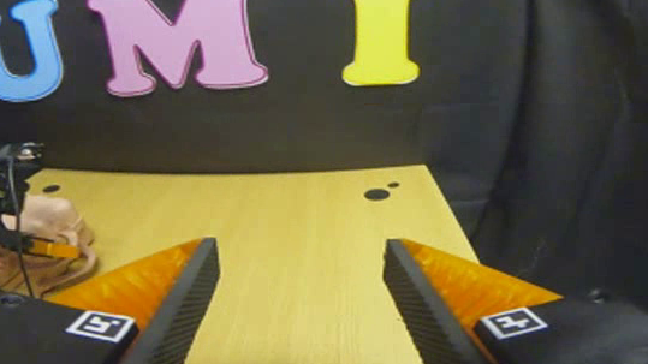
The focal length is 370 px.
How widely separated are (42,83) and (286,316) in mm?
841

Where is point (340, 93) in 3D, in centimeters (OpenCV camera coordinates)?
(3.9, -21.9, 77.8)

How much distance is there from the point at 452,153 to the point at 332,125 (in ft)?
1.103

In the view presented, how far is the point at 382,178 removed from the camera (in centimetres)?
88.6

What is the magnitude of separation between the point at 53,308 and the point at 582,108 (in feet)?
2.951

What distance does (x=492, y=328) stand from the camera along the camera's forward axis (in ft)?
0.256

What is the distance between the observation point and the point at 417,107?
814 millimetres

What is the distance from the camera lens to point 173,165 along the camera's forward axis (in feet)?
2.894

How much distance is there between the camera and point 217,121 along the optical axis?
80.5cm

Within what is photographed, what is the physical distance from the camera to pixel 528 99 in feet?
2.513

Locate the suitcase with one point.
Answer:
(47, 226)

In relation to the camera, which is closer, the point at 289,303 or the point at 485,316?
the point at 485,316

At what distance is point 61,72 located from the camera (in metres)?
0.674

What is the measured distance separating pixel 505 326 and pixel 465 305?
0.023 m

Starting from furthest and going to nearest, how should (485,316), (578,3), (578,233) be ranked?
(578,233)
(578,3)
(485,316)

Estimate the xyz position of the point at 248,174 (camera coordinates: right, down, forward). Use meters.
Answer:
(-0.189, -0.018, 0.906)

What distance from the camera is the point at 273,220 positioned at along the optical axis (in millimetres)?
739

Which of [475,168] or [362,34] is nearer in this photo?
[362,34]
